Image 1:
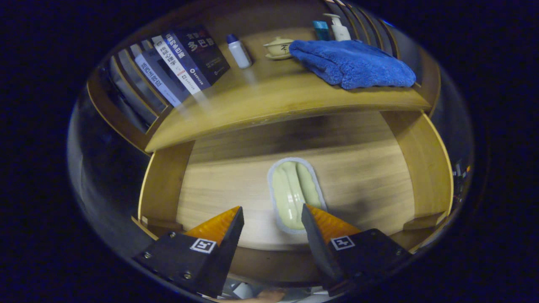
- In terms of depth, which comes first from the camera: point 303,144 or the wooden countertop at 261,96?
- the wooden countertop at 261,96
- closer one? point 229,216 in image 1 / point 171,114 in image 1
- point 229,216 in image 1
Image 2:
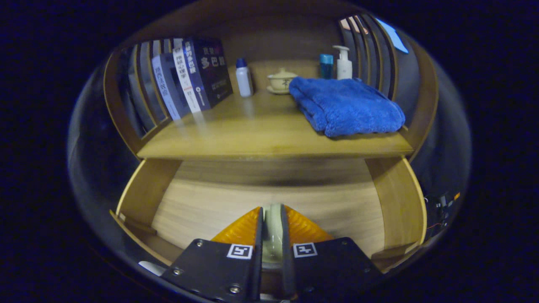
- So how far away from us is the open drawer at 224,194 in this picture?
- ~24.7 centimeters
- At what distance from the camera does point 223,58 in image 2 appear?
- ~32.6 centimeters
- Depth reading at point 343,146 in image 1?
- ~21.4 centimeters
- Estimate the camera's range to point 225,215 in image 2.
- ~20.8 centimeters
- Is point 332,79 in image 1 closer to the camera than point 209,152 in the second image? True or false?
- true
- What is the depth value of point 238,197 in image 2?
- ~23.9 centimeters
